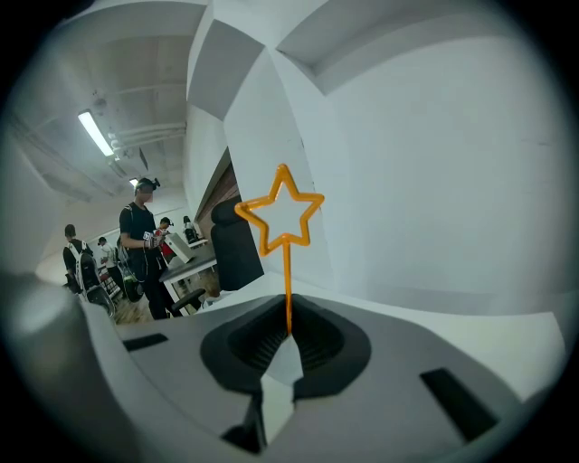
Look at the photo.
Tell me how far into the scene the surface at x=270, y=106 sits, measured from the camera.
It's about 28.5 centimeters away.
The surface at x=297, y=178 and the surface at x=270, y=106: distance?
roughly 21.7 centimeters
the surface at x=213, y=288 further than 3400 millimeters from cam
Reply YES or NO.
NO
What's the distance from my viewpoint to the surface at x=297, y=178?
The depth is 30.3 centimeters.
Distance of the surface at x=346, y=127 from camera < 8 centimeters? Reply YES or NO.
NO
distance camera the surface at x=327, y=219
28.9 centimeters, roughly.
